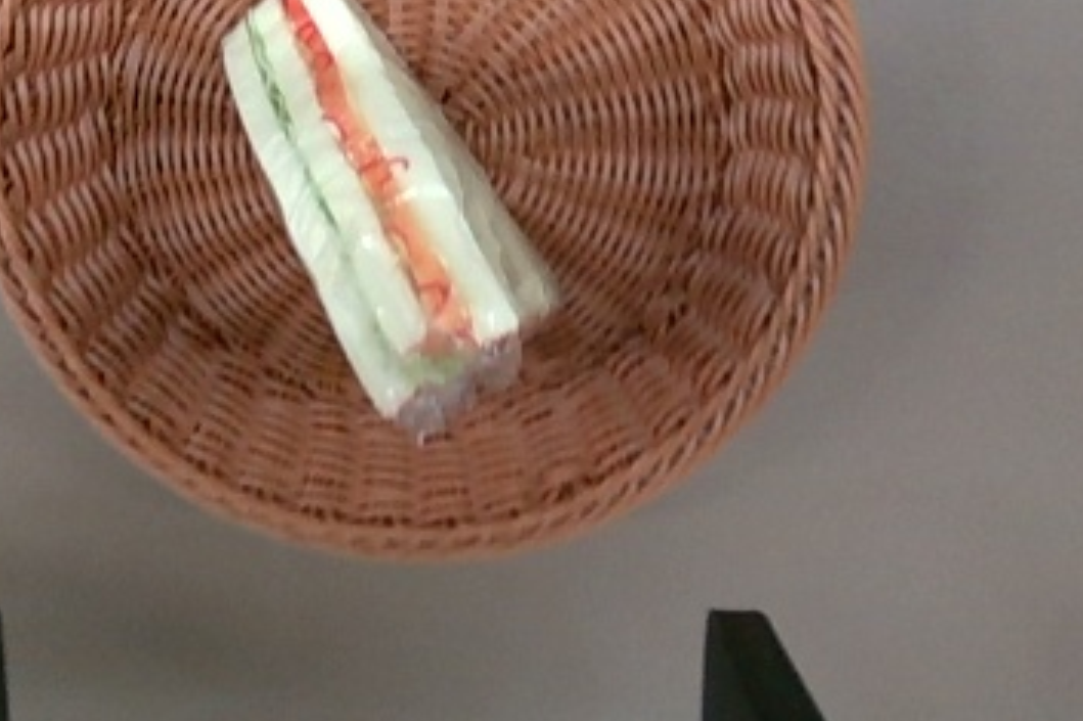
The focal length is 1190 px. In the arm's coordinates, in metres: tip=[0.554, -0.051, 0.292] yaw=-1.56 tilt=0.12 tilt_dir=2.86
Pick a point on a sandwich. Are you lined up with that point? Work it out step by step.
Sandwich: pixel (385, 194)
Where the gripper would land: (426, 259)
Offset right in the picture ≈ -0.012 m
Offset up in the picture ≈ 0.015 m
Picture right, in the arm's axes = (cos(yaw), sin(yaw)) = (cos(-1.56), sin(-1.56)) = (0.011, -1.000)
Picture up, in the arm's axes = (-sin(yaw), cos(yaw)) = (1.000, 0.011)
Move = offset right × picture right + offset up × picture up = -0.012 × (0.011, -1.000) + 0.015 × (1.000, 0.011) = (0.015, 0.012) m
Target = tip + move = (0.554, -0.051) + (0.015, 0.012) = (0.569, -0.039) m
Length of the move = √(0.015² + 0.012²) = 0.019 m
Lined up (within 0.02 m)? 0.019 < 0.02, so yes
